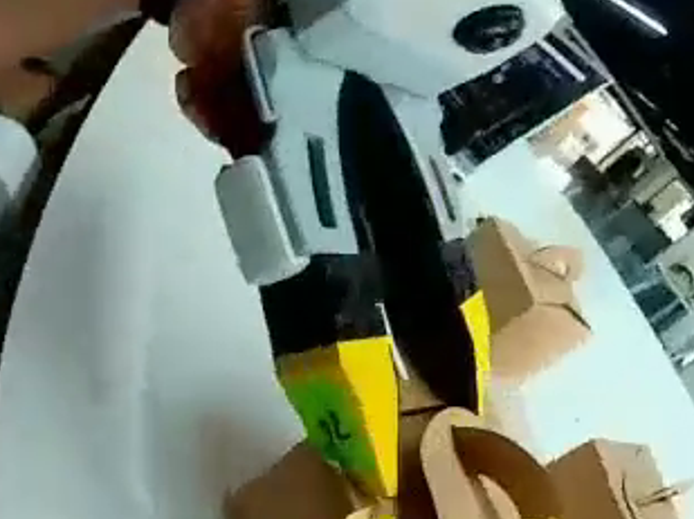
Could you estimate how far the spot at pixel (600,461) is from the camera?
about 22.0 centimeters
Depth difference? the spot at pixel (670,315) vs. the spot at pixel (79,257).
about 310.0 centimeters
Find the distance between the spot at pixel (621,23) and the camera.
about 382.3 centimeters
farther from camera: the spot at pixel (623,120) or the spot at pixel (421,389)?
the spot at pixel (623,120)
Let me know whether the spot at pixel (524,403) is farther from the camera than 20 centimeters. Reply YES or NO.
YES
